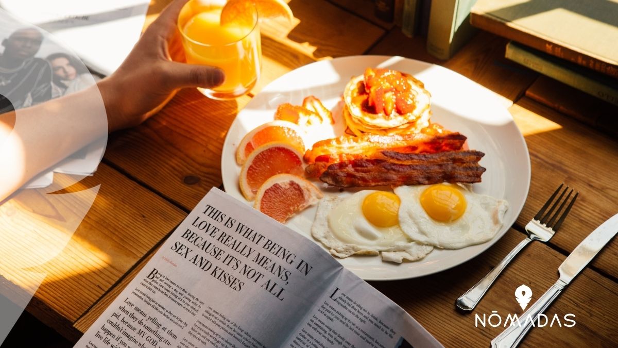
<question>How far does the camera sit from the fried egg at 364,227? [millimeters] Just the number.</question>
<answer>721</answer>
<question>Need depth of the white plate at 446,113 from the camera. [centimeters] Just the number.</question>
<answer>82.2</answer>
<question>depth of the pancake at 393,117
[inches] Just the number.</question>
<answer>31.7</answer>
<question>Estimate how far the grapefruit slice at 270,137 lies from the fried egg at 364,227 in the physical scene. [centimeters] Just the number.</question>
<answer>13.6</answer>
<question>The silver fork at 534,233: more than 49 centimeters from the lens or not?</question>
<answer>yes</answer>
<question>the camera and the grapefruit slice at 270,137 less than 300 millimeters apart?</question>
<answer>no</answer>
